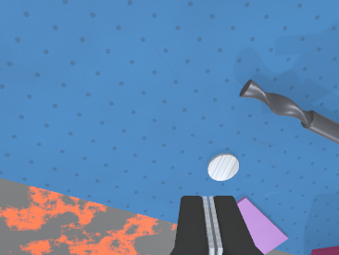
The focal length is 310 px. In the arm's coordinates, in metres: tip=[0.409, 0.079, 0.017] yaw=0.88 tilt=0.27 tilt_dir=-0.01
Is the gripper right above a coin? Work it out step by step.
Coin: at (222, 167)
Going straight down, the gripper lands at: (176, 125)
Offset right in the picture ≈ 0.029 m
Offset up in the picture ≈ -0.034 m
Picture right, in the arm's axes = (cos(yaw), sin(yaw)) = (cos(0.88), sin(0.88)) = (0.637, 0.771)
Picture up, in the arm's axes = (-sin(yaw), cos(yaw)) = (-0.771, 0.637)
Move = offset right · picture right + offset up · picture up = 0.029 · (0.637, 0.771) + (-0.034) · (-0.771, 0.637) = (0.045, 0.001) m
New position = tip + move = (0.409, 0.079) + (0.045, 0.001) = (0.454, 0.080) m
Distance to move = √(0.045² + 0.001²) = 0.045 m
Lined up (within 0.02 m)? 0.045 ≥ 0.02, so no
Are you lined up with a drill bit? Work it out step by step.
Drill bit: at (306, 118)
Going straight down, the gripper lands at: (176, 125)
Offset right in the picture ≈ 0.076 m
Offset up in the picture ≈ 0.003 m
Picture right, in the arm's axes = (cos(yaw), sin(yaw)) = (cos(0.88), sin(0.88)) = (0.637, 0.771)
Picture up, in the arm's axes = (-sin(yaw), cos(yaw)) = (-0.771, 0.637)
Move = offset right · picture right + offset up · picture up = 0.076 · (0.637, 0.771) + 0.003 · (-0.771, 0.637) = (0.046, 0.061) m
New position = tip + move = (0.409, 0.079) + (0.046, 0.061) = (0.455, 0.140) m
Distance to move = √(0.046² + 0.061²) = 0.076 m
Lined up (within 0.02 m)? 0.076 ≥ 0.02, so no
